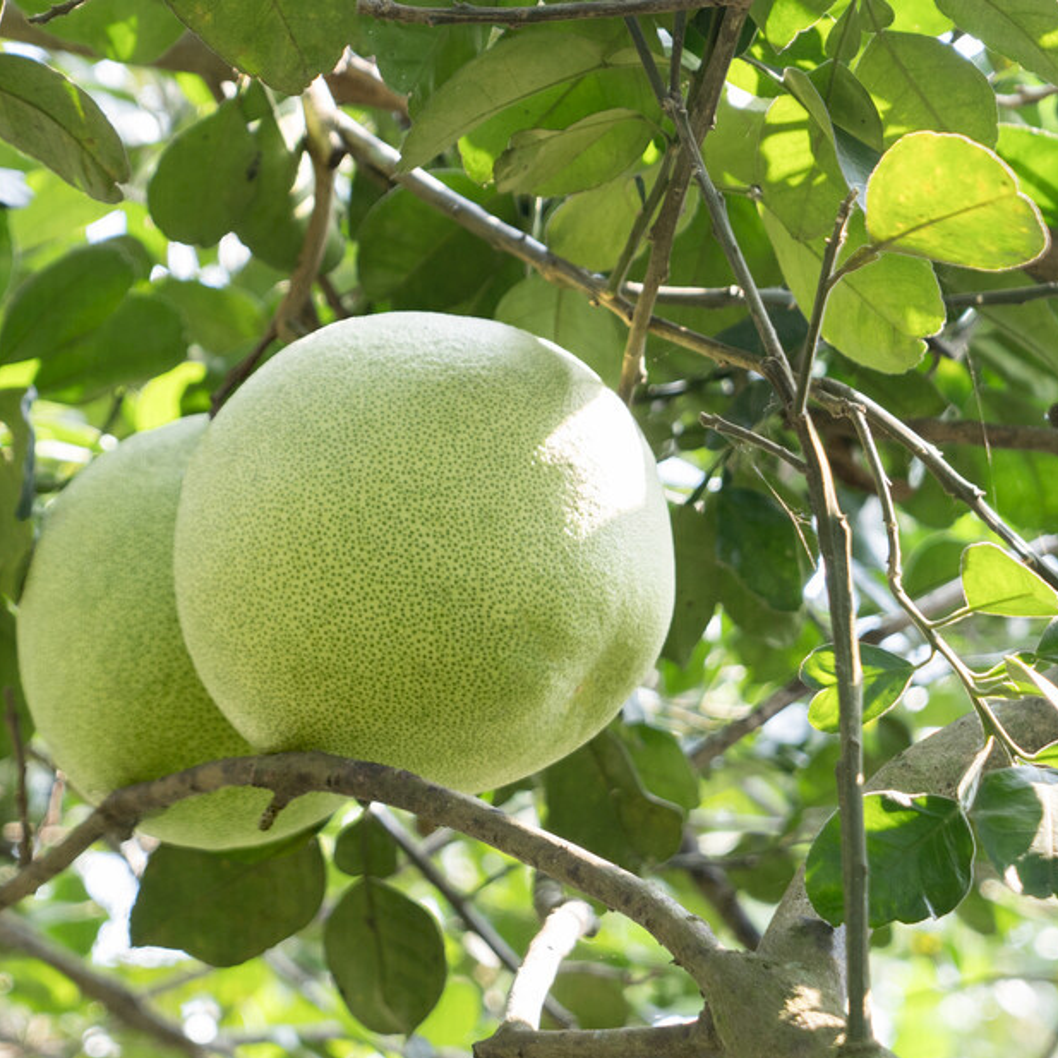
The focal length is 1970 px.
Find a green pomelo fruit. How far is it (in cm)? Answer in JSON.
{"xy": [422, 553], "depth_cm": 63.4}
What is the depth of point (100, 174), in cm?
73.3
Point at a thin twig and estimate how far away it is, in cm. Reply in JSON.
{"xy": [601, 1046], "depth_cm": 56.9}
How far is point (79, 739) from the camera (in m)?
0.759
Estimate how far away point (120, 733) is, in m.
0.747
